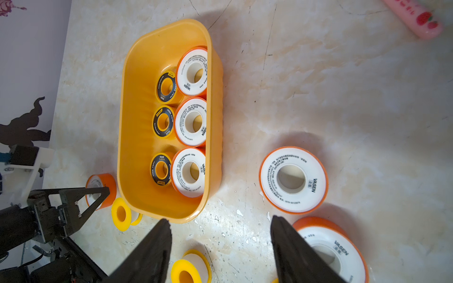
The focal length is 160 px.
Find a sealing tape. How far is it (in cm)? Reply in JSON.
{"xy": [293, 175], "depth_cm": 20.4}
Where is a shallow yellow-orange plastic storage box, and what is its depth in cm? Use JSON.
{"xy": [156, 52], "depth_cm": 26.9}
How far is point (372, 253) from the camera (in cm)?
16.7
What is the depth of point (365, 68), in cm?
17.9
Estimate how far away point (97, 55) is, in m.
0.41
